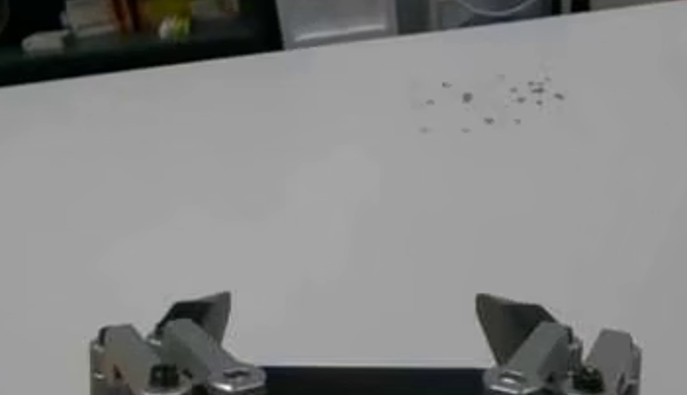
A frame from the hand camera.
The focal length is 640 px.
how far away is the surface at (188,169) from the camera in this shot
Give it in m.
The surface at (188,169) sits about 0.478 m away.

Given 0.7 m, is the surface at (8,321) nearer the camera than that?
yes

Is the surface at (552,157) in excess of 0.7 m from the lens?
no

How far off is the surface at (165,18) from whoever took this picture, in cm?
Its depth is about 185.2 cm.

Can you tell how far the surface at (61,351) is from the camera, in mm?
Somewhere near 340 mm.

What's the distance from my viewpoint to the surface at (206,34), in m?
I'd estimate 1.738 m.

